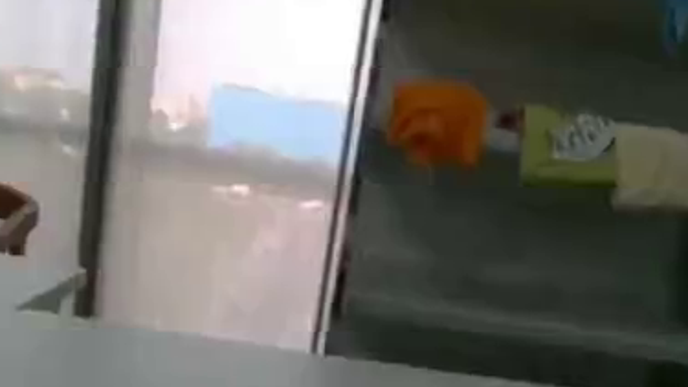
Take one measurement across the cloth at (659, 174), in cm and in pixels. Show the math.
True span ≈ 15.1 cm
Opposite edges: (659, 205), (661, 128)
Span in pixels = √((661 − 659)² + (205 − 128)²) = 77 px
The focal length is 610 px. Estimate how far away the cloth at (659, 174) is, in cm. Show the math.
Distance = focal length × true span ÷ span in pixels = 610 × 15.1 ÷ 77 = 119.6 cm
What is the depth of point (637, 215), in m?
1.570
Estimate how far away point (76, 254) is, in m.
1.764
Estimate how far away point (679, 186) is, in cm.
119.1
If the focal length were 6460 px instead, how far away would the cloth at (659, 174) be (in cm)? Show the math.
Distance = focal length × true span ÷ span in pixels = 6460 × 15.1 ÷ 77 = 1266.8 cm
